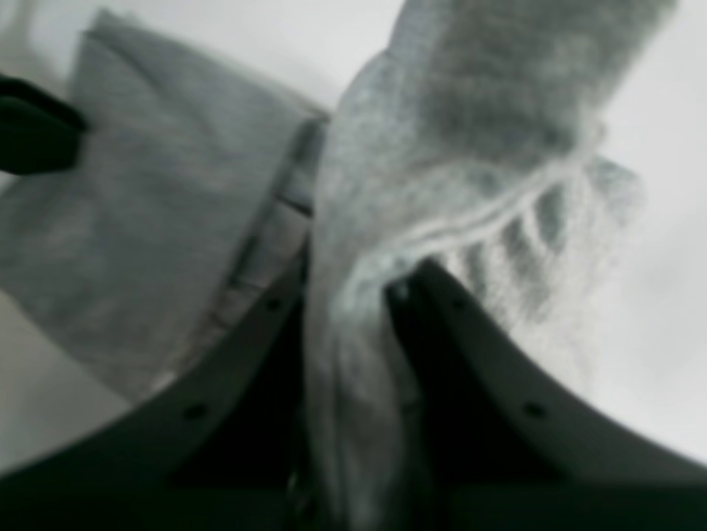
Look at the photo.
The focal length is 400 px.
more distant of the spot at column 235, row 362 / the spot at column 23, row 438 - the spot at column 23, row 438
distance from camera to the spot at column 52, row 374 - 24.5 cm
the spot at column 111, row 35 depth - 24.9 cm
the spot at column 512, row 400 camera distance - 6.0 cm
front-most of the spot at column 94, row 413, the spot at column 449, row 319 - the spot at column 449, row 319
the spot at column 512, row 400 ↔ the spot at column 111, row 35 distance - 30.1 cm
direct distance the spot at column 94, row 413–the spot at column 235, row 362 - 22.5 cm
